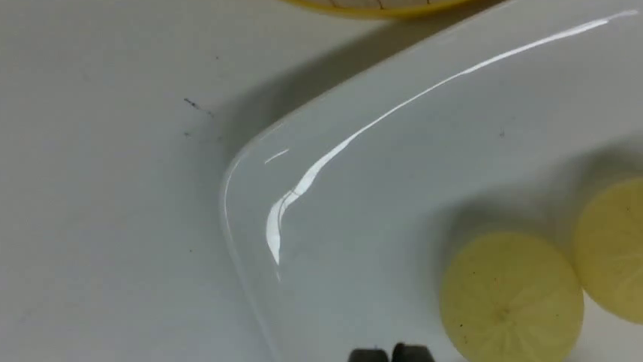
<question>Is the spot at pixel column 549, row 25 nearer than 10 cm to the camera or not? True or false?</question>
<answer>false</answer>
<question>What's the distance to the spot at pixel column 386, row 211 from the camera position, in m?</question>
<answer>around 0.283 m</answer>
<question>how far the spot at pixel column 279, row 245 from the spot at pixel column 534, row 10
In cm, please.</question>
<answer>around 13.9 cm</answer>
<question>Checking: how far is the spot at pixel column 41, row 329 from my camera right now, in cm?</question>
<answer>around 31.7 cm</answer>
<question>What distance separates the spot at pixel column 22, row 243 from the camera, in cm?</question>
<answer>around 31.7 cm</answer>
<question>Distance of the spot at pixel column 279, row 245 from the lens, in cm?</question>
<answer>around 28.9 cm</answer>
